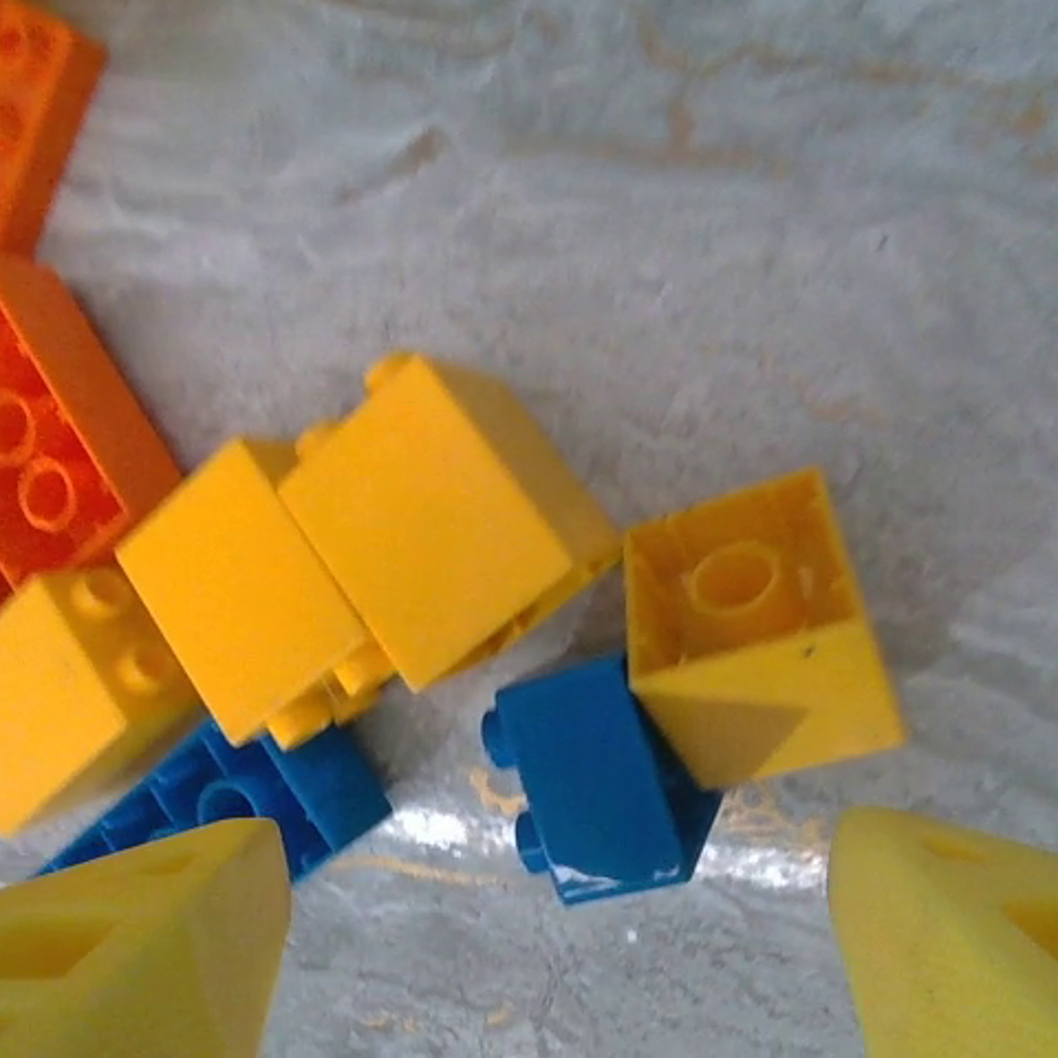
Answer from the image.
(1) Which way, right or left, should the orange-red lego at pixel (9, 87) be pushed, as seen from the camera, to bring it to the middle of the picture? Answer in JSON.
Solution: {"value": "right"}
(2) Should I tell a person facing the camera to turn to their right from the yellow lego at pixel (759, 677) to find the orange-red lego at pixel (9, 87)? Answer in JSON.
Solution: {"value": "yes"}
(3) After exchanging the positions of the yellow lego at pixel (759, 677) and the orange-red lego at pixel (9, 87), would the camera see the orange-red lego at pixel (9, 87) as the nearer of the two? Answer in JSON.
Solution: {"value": "yes"}
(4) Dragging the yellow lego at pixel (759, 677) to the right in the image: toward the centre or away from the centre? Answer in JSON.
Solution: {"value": "away from the centre"}
